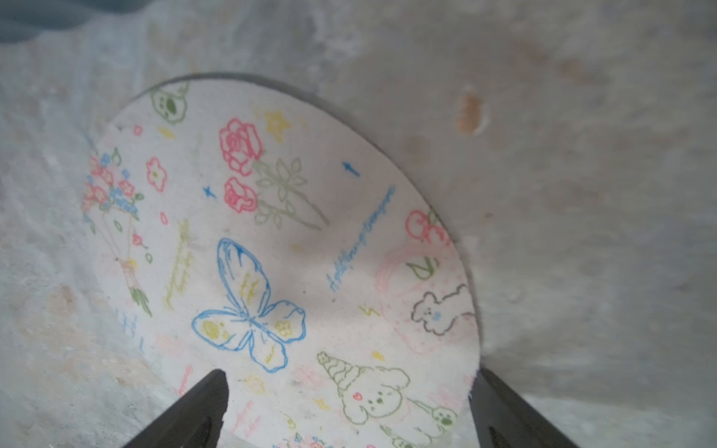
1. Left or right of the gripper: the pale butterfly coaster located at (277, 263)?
Left
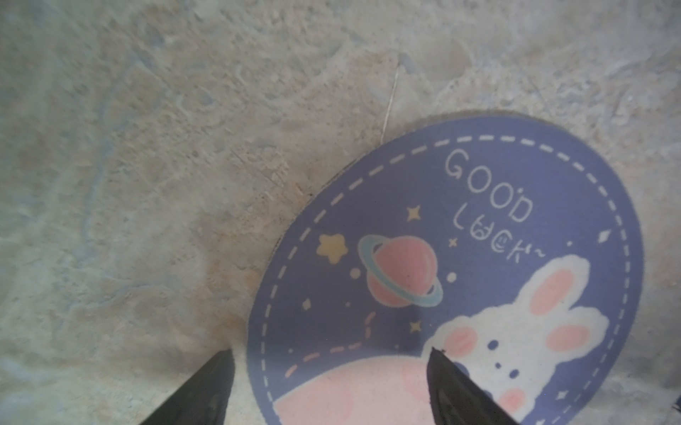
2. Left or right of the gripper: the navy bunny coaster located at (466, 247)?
Right
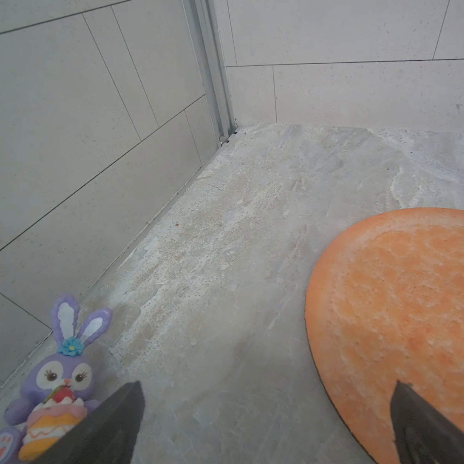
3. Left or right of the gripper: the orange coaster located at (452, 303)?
Right
